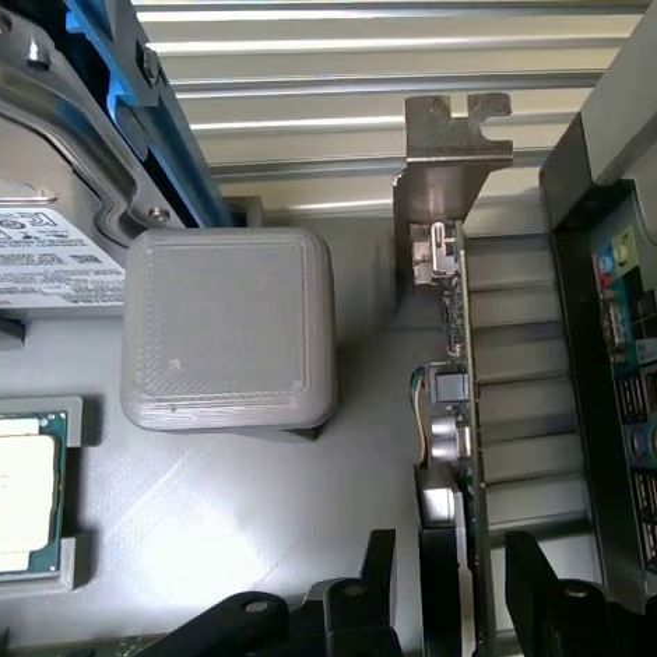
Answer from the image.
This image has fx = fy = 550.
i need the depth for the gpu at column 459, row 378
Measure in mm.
135 millimeters

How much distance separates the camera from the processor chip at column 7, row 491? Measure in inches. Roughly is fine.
7 inches

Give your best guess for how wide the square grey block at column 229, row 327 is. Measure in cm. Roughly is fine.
3 centimeters

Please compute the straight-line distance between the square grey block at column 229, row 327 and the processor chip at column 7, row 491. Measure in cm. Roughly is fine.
16 centimeters

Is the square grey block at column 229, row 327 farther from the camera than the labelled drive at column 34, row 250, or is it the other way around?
the labelled drive

